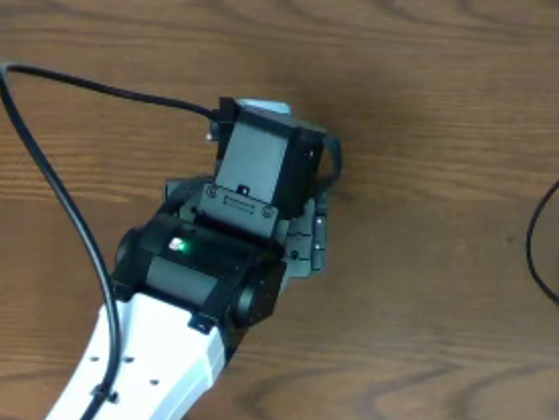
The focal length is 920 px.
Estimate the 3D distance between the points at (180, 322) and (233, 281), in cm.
3.6
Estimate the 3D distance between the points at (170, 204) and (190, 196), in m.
0.028
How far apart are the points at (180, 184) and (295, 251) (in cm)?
10.0
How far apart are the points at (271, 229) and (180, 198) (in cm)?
14.5
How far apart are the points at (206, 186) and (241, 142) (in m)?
0.035
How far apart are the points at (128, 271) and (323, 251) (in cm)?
23.5
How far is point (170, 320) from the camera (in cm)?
48.9
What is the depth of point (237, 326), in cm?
53.0
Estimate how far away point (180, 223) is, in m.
0.529
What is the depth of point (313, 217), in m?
0.692
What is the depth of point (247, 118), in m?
0.553
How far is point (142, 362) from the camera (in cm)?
47.5
